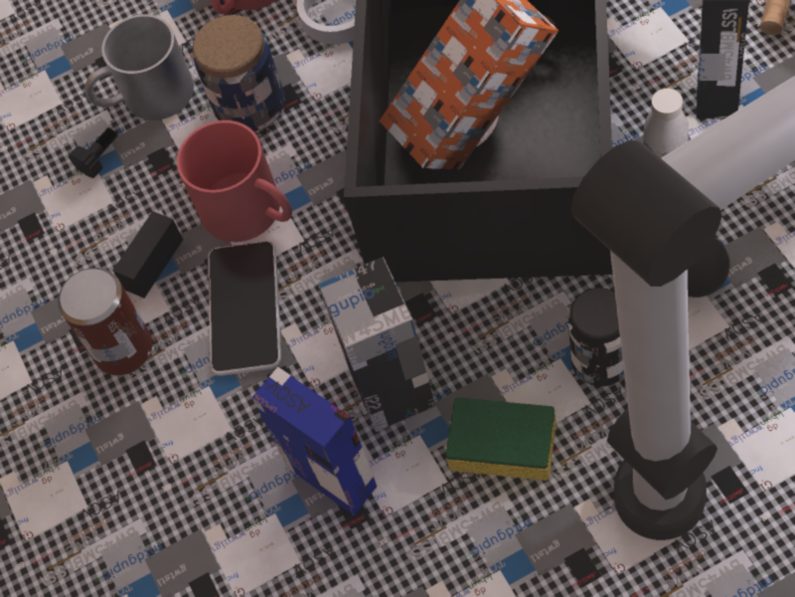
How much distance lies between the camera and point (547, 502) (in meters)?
1.485

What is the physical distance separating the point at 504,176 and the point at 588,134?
10.6cm

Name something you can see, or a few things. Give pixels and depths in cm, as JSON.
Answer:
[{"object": "box", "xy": [466, 80], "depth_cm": 155.3}]

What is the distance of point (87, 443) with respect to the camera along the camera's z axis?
1584 mm

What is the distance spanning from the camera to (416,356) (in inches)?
57.01

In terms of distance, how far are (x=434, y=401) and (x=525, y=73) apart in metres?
0.353

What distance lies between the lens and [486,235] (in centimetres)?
153.7

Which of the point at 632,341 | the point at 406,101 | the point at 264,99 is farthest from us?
the point at 264,99

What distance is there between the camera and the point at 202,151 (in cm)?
166.3

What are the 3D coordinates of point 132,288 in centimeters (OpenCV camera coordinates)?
(-28.6, -1.1, 164.9)

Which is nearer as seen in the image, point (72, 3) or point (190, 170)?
point (190, 170)

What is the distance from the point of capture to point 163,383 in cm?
160.6

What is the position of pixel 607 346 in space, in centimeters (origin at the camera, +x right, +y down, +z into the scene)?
(20.1, 4.6, 145.8)

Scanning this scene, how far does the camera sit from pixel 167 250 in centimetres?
166.7

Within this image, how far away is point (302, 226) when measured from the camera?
1678 mm

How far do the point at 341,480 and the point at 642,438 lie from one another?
0.300 meters

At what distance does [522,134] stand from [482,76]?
0.548ft

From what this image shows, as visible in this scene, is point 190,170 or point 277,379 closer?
point 277,379
